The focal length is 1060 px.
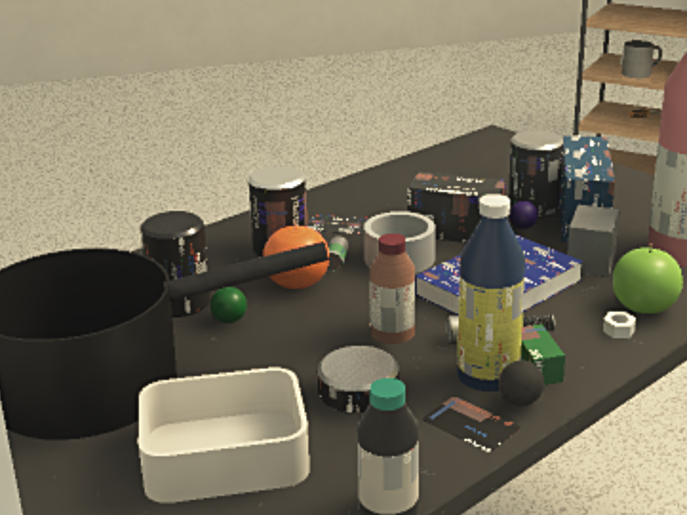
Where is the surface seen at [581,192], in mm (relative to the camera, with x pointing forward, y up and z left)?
(1401, 86, -318)

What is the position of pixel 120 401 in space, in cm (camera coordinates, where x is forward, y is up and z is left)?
(107.0, -14.3, 22.0)

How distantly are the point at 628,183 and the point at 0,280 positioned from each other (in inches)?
37.05

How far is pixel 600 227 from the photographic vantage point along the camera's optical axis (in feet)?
4.348

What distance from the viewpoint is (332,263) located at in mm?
1375

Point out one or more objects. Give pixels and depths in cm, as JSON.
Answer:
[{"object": "box", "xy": [451, 202], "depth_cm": 142.3}, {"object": "bin", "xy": [215, 424], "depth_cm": 107.7}, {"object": "pot", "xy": [101, 363], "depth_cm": 104.0}]

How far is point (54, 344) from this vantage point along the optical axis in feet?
3.336

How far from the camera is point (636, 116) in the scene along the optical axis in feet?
9.309

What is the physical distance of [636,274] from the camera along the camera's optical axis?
1.218 meters

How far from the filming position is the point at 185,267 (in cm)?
125.2

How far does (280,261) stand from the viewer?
1.114 m

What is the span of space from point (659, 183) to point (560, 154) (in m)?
0.177

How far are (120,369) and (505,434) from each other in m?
0.383

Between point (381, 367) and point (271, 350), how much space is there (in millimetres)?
160

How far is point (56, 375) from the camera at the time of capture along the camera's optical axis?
1.033 m
